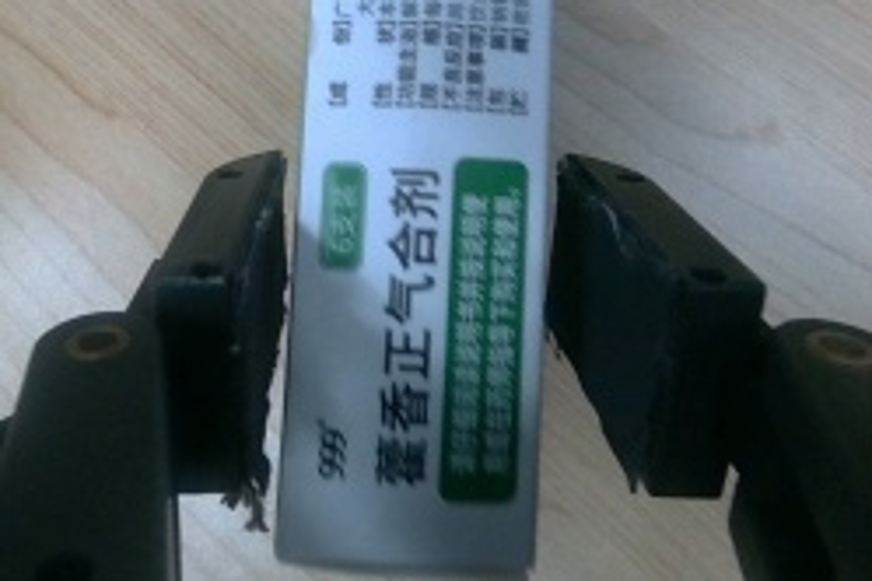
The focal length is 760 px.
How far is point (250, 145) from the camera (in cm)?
18.0
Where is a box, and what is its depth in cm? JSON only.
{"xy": [428, 26], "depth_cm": 8.4}
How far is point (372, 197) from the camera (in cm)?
8.3
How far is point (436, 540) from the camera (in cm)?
8.0
